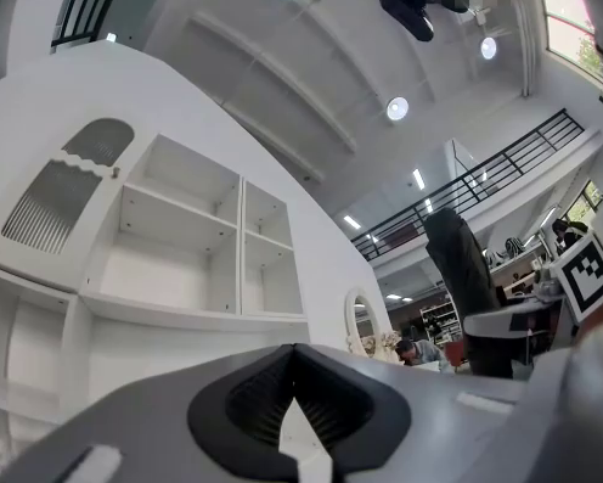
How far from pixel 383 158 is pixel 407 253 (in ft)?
10.940

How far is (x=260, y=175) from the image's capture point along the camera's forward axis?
1.445 meters

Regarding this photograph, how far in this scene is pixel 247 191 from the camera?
0.861 meters

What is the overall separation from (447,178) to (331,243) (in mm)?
6911

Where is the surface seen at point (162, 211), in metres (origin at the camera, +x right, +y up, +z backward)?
(-0.436, 0.103, -0.492)

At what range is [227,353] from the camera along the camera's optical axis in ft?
1.956

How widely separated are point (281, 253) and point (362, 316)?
129.9cm

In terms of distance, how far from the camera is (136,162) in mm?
422

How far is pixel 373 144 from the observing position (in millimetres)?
5265

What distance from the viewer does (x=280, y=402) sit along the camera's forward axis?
0.082 meters

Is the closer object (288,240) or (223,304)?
(223,304)

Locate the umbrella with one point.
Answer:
[462,288]

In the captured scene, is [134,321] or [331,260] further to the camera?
[331,260]

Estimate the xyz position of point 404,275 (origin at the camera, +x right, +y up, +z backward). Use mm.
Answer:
(3006, -955, -4930)

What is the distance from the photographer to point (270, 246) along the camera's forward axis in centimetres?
76.2

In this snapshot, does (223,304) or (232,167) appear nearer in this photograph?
(223,304)

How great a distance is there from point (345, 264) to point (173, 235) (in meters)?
1.590

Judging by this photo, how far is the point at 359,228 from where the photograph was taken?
21.196ft
